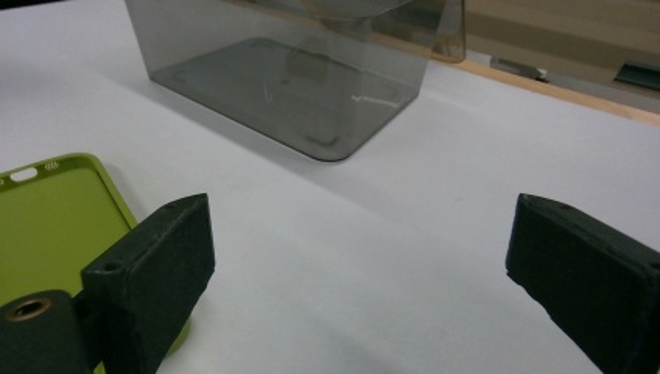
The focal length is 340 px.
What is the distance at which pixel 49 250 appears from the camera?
0.169 metres

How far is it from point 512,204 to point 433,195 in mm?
53

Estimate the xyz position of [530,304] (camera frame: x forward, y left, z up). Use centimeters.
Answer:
(16.8, -10.0, -5.9)

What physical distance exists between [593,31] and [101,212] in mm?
1427

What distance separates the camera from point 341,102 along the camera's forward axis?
0.693 feet

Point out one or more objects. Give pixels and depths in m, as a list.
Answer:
- case [53, 217]: 0.185 m
- box [296, 77]: 0.211 m

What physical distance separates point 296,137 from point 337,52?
0.235 ft

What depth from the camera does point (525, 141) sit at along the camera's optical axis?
28.5 cm

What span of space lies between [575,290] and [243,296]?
132mm

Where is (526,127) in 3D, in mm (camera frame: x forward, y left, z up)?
(304, -178, 54)

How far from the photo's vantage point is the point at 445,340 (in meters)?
0.152

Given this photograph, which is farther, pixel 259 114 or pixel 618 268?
pixel 259 114

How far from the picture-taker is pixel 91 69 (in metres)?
0.327

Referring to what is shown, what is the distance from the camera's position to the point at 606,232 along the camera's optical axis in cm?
7.3

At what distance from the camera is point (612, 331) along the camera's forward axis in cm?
6.7

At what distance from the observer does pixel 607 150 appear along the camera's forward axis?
283 mm

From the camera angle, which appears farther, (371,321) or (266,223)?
(266,223)
